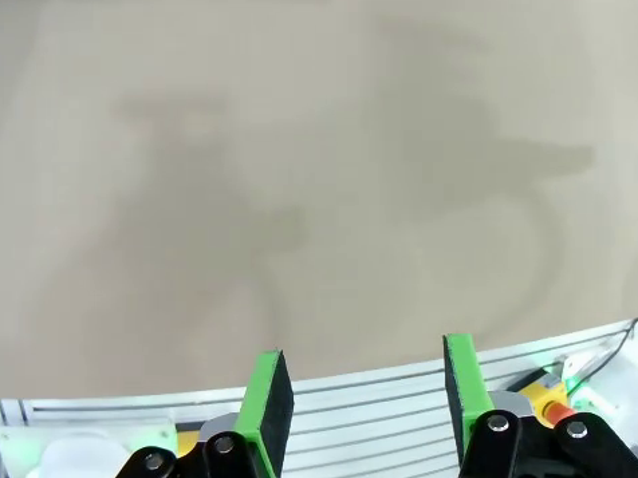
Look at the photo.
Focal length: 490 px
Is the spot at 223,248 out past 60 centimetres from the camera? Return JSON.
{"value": false}

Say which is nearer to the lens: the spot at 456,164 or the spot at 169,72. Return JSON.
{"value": "spot at 169,72"}

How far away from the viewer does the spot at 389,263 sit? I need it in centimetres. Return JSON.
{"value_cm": 43}

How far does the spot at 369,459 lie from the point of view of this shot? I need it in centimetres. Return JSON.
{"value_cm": 63}

